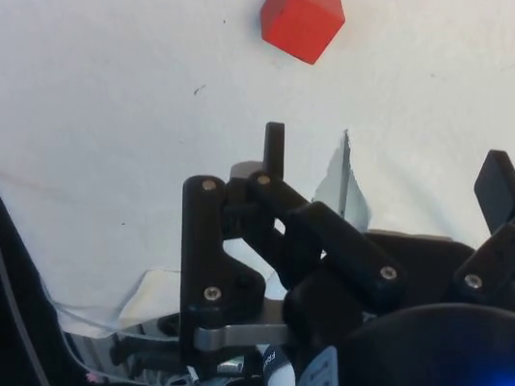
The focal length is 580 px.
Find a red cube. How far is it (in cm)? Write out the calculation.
Location: (302, 22)
Edge pixels: (261, 28), (340, 28)
Apparent size = 340 - 261 = 79 px
True size ≈ 6.4 cm
Depth = focal length × true size / apparent size = 580 × 6.4 / 79 = 47.0 cm
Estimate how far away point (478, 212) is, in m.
0.713
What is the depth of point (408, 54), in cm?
54.8
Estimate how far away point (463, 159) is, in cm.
64.9
